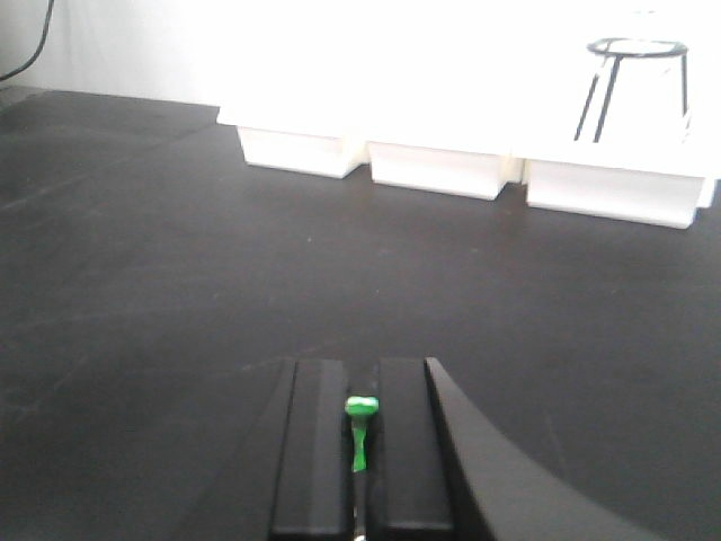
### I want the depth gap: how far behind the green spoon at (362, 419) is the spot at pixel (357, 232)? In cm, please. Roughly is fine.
about 38 centimeters

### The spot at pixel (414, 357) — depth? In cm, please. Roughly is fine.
about 34 centimeters

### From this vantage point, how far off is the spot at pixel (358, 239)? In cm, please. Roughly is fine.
about 47 centimeters

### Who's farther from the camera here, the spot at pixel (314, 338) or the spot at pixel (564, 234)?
the spot at pixel (564, 234)

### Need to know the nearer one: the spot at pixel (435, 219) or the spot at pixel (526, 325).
the spot at pixel (526, 325)

